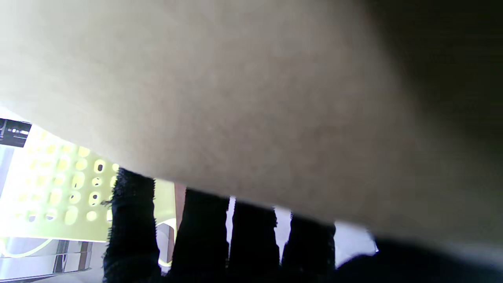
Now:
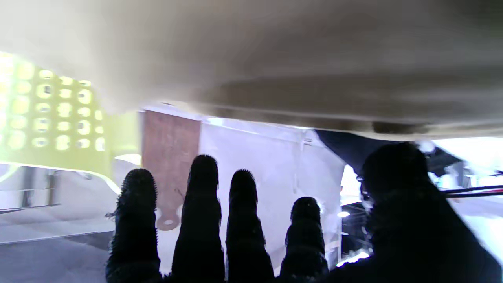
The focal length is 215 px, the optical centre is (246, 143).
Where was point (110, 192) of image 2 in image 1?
hidden
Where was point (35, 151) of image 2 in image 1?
[87, 225]
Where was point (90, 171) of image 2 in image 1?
hidden
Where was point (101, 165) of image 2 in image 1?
hidden
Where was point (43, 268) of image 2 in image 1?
out of view
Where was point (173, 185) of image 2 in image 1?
hidden
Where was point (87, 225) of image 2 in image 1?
out of view
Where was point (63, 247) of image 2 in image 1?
out of view
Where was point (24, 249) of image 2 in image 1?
out of view
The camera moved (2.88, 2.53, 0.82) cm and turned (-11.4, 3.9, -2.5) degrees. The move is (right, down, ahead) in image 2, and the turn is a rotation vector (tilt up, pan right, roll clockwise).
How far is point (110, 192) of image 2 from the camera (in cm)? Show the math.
In image 1: hidden, so can't triangulate
Depth ≈ 48.0 cm
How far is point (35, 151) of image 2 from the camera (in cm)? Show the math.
In image 1: (87, 225)
Lens distortion: small
Without the rotation = (87, 225) rotated by (11.4, -3.9, 2.5) degrees = (70, 175)
Disparity in x = 70 − 35 = 35 px
Pixels from centre = 70 − 246 = -176 px
Depth = (focal length × move right − pixels from centre × move ahead) ÷ disparity = (215 × 2.88 − (-176) × 0.82) ÷ 35 = (619.2 − (-144.32)) ÷ 35 = 763.52 ÷ 35 = 21.8 cm
